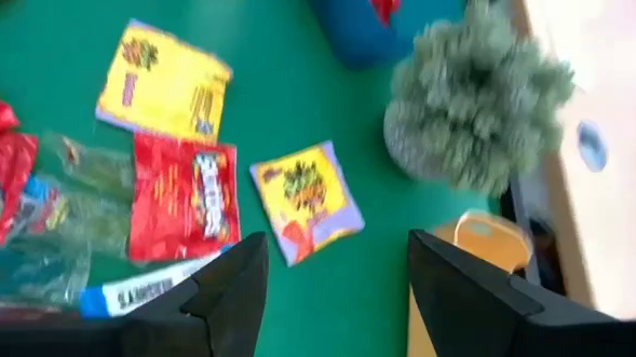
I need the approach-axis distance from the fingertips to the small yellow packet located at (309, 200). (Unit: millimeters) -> 166 millimeters.
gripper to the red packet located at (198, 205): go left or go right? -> Left.
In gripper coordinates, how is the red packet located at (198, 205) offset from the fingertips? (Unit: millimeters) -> Left by 80 millimeters; down by 34 millimeters; forward by 120 millimeters.
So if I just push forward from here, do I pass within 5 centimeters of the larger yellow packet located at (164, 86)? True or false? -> False.
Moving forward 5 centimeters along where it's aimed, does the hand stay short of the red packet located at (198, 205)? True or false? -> True.
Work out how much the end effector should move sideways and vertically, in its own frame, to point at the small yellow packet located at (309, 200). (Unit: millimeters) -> Left by 5 millimeters; down by 49 millimeters.
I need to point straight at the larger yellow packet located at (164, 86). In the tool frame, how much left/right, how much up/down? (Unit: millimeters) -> Left by 109 millimeters; up by 39 millimeters.
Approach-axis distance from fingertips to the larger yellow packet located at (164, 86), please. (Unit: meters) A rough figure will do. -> 0.16 meters.
